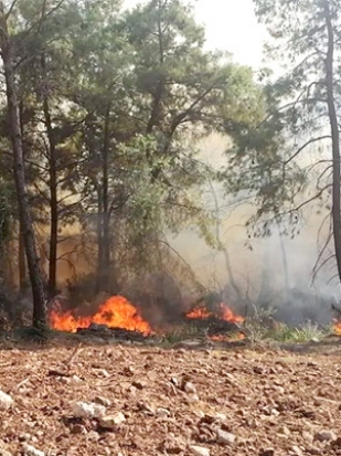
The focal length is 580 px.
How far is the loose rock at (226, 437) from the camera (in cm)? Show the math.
Edges: (215, 434), (235, 441)
True size ≈ 13.7 cm
Size in the image = √((235 − 215)² + (441 − 434)²) = 21 px
Depth = focal length × true size ÷ size in the image = 580 × 13.7 ÷ 21 = 378.4 cm
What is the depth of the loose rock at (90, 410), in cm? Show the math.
Edges: (70, 406), (105, 410)
True size ≈ 24.8 cm
Size in the image = √((105 − 70)² + (410 − 406)²) = 35 px
Depth = focal length × true size ÷ size in the image = 580 × 24.8 ÷ 35 = 411.0 cm
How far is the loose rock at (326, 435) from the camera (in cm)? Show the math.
Edges: (313, 435), (336, 435)
True size ≈ 15.3 cm
Size in the image = 336 − 313 = 23 px
Depth = focal length × true size ÷ size in the image = 580 × 15.3 ÷ 23 = 385.8 cm
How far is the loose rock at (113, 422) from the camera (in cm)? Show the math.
Edges: (98, 424), (125, 418)
True size ≈ 18.8 cm
Size in the image = √((125 − 98)² + (424 − 418)²) = 28 px
Depth = focal length × true size ÷ size in the image = 580 × 18.8 ÷ 28 = 389.4 cm
